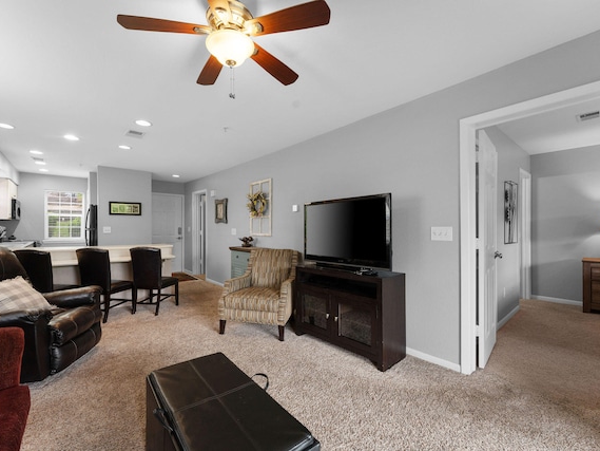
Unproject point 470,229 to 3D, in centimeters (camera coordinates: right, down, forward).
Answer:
(139, 3, 237)

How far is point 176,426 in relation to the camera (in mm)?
1025

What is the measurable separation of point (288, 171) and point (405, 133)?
70.9 inches

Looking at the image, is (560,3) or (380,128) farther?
(380,128)

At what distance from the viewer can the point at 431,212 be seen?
257 cm

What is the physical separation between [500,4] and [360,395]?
2515mm

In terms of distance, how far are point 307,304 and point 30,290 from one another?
248 cm

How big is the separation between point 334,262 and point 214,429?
2.11m

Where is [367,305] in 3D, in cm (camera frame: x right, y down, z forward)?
(59, 70, 250)

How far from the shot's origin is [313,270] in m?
2.98

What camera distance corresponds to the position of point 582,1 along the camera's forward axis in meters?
1.57

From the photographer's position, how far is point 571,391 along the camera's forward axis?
7.01ft

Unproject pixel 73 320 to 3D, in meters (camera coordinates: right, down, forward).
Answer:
(-1.86, 0.78, 2.24)

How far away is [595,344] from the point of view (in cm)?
298

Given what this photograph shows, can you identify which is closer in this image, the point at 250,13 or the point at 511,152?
the point at 250,13

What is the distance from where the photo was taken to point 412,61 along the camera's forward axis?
6.78 feet

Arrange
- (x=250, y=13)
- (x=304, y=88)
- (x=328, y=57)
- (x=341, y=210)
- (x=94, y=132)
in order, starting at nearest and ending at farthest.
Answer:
(x=250, y=13) < (x=328, y=57) < (x=304, y=88) < (x=341, y=210) < (x=94, y=132)

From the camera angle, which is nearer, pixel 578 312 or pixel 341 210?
pixel 341 210

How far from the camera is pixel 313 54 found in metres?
1.95

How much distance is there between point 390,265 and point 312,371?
110cm

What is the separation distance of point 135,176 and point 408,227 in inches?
211

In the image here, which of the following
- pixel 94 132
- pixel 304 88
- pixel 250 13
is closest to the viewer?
pixel 250 13

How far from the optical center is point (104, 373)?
2213 millimetres
